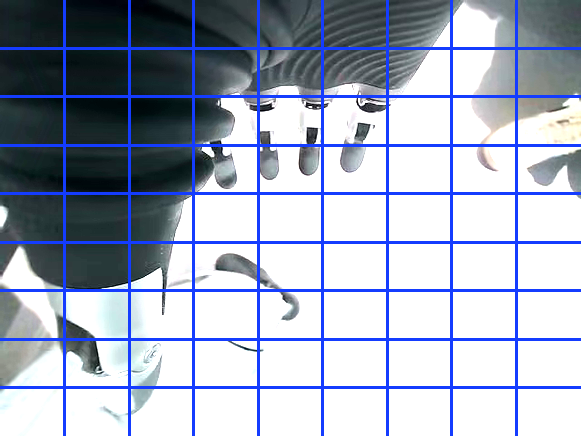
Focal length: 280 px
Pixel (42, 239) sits 3 inches from the camera.
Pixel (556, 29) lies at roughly 24 inches from the camera.
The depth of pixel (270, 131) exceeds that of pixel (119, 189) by 3 inches.
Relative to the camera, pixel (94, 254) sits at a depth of 3 inches.
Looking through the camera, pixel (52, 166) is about 2 inches away.
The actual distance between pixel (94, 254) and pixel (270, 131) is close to 4 inches.
